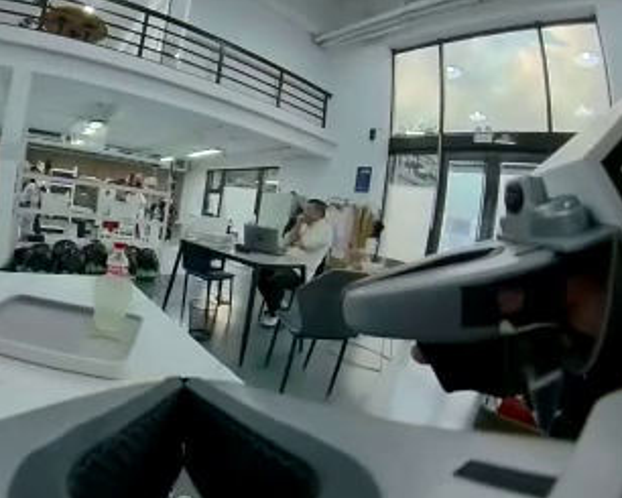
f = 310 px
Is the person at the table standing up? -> No, they're sitting.
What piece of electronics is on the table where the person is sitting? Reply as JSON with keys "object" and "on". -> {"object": "laptop", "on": "table"}
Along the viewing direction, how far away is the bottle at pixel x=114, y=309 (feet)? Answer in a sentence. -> The depth is 1.6 feet.
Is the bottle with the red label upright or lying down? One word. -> Upright
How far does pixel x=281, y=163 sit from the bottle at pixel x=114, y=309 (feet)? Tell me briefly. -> Roughly 19.6 feet in a straight line.
